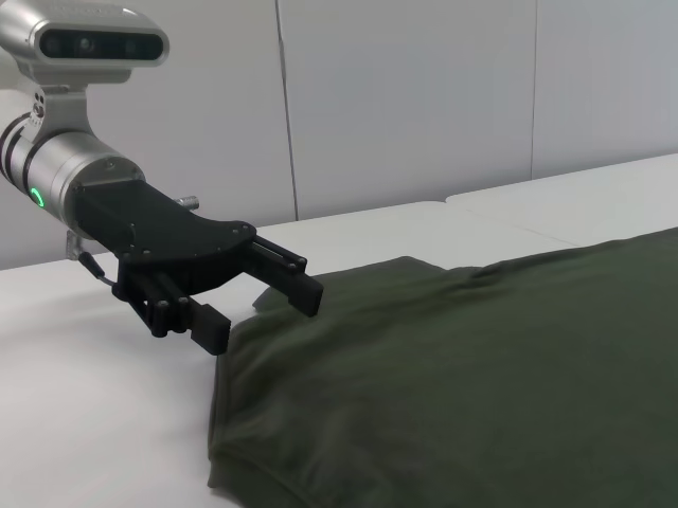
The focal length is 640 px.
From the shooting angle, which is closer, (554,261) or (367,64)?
(554,261)

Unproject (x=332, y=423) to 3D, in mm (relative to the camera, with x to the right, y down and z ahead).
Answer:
(-8, 95, 363)

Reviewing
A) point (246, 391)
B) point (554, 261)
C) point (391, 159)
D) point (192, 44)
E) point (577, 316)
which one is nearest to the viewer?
point (246, 391)

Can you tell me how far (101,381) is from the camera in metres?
0.455

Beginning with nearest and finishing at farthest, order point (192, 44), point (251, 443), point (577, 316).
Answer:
point (251, 443)
point (577, 316)
point (192, 44)

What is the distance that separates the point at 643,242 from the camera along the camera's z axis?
64.3 cm

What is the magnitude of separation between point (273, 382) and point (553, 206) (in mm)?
535

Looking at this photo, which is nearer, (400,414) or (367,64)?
(400,414)

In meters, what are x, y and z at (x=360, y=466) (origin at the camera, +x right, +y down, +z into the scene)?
(0.008, 0.106, 0.325)

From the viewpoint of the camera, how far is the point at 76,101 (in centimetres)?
45.1

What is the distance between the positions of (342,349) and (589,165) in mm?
753

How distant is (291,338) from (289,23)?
1.585 feet

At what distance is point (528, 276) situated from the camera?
0.570 metres

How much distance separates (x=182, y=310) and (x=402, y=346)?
16.8 cm

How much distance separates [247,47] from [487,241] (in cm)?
37.7

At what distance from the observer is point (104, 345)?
20.17 inches

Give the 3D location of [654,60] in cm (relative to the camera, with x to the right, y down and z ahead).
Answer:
(49.3, -31.2, 103.6)

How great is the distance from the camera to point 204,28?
768mm

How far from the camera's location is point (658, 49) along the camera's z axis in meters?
1.032

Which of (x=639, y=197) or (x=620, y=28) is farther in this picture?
(x=620, y=28)

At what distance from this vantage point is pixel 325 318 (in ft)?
1.645

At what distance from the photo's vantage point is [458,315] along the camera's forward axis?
0.497 meters

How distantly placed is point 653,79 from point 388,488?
0.964 metres
